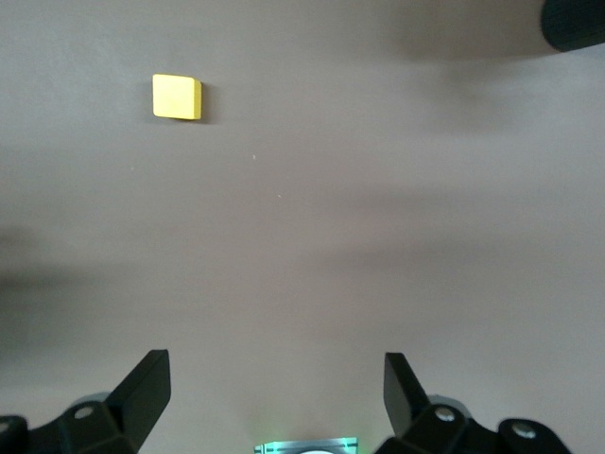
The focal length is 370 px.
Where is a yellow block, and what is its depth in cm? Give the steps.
Pixel: (177, 94)
Edge pixels: (153, 95), (201, 98)
Apparent span = √((201 - 153)² + (98 - 95)²) = 48 px
Physical span ≈ 5.8 cm
Distance = focal length × physical span / apparent span = 370 × 5.8 / 48 = 44.7 cm
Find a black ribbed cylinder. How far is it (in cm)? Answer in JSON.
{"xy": [572, 23], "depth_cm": 45.2}
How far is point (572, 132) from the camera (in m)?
0.552
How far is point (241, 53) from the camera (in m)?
0.487
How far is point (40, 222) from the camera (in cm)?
52.7
